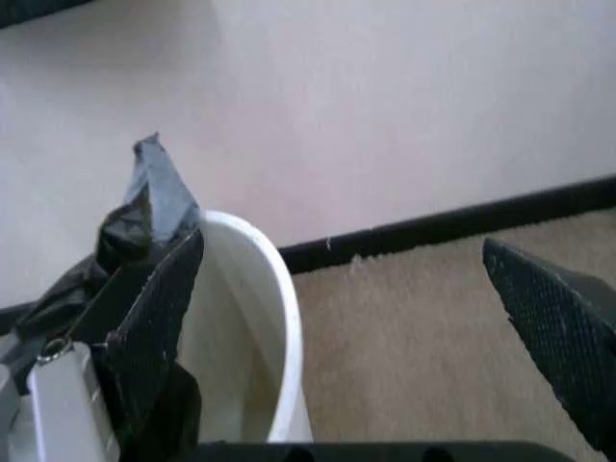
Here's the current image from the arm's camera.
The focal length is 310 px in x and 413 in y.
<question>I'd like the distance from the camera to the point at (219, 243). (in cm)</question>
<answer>Looks like 31.4 centimetres.</answer>
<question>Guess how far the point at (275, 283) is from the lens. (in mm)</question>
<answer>251 millimetres, roughly.</answer>
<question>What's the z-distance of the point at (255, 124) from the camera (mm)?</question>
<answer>I'd estimate 451 millimetres.</answer>
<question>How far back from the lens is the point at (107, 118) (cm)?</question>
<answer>I'd estimate 44.1 centimetres.</answer>
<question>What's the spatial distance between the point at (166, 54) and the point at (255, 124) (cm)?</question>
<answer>Estimated: 13.2 centimetres.</answer>
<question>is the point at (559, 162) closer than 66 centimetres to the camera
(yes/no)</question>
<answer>Yes.</answer>
